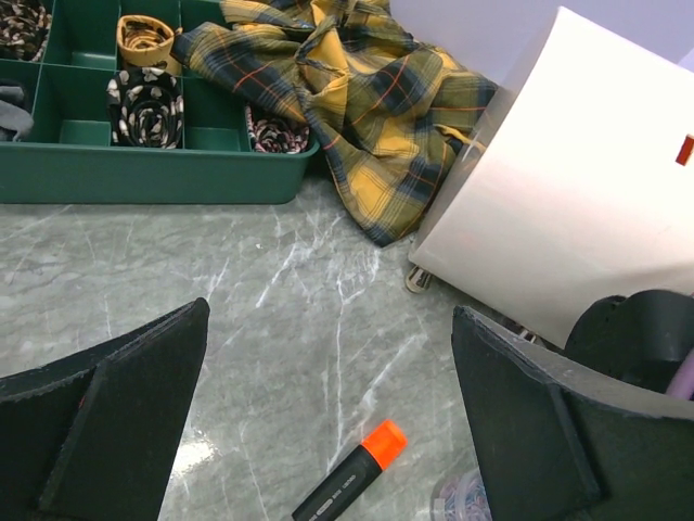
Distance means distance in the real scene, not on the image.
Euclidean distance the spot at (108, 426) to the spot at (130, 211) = 0.363 m
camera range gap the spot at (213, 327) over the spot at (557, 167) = 0.100 m
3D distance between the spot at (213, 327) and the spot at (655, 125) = 0.360 m
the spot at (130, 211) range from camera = 0.405 m
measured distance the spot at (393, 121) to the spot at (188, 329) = 0.397 m
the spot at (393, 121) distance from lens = 0.471 m
